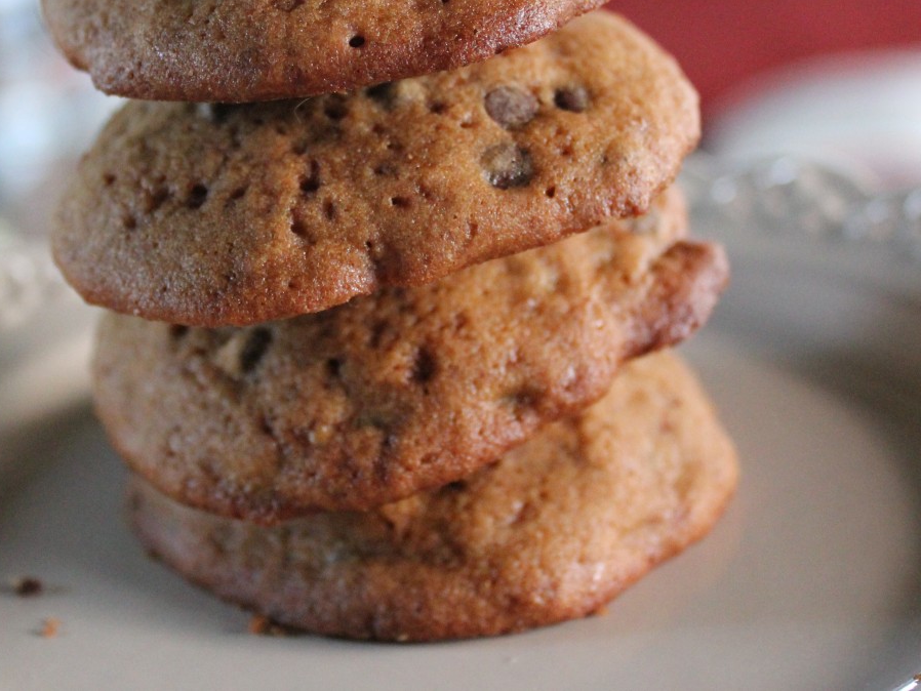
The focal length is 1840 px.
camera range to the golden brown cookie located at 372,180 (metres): 0.196
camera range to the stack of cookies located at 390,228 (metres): 0.192
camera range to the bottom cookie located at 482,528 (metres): 0.211
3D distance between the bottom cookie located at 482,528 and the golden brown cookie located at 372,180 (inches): 1.7
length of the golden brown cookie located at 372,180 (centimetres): 7.0
